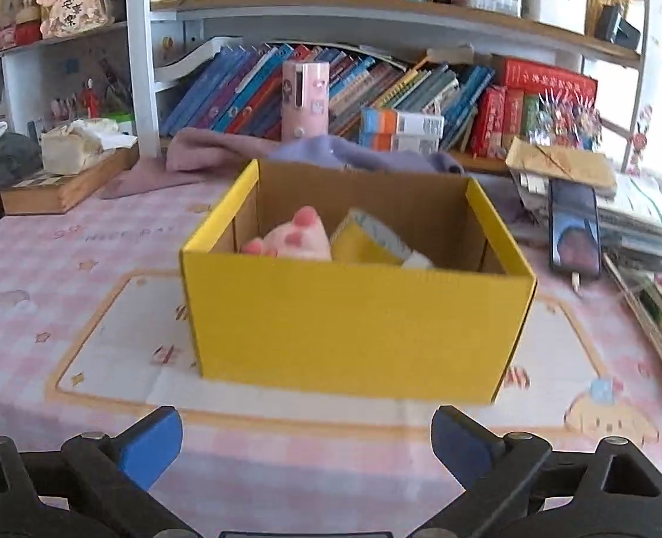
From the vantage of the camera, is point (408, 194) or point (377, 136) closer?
point (408, 194)

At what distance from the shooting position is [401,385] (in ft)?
1.060

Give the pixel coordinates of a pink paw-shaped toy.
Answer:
(296, 242)

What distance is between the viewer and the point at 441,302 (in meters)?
0.282

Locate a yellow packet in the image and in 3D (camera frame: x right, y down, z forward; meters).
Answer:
(367,245), at (0.034, -0.023, 0.416)

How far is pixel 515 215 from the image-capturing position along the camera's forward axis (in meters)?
0.676

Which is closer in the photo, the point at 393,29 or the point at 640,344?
the point at 640,344

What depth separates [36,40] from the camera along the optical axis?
726 mm

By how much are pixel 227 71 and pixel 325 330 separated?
2.215ft

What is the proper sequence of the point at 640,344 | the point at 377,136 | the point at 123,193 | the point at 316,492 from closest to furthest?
the point at 316,492, the point at 640,344, the point at 123,193, the point at 377,136

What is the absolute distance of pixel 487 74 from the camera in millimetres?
748

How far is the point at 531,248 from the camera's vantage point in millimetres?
579

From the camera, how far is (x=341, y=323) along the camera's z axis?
296 mm

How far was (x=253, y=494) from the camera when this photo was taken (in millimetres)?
264

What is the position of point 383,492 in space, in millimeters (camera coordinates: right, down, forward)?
(37, 149, 270)

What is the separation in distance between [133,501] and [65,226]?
2.112 ft

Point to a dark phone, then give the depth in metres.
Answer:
(575, 236), 0.525 metres

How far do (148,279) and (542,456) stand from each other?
18.01 inches

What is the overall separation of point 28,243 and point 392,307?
0.539 m

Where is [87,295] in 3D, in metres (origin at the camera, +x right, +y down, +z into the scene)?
(-0.263, 0.025, 0.429)
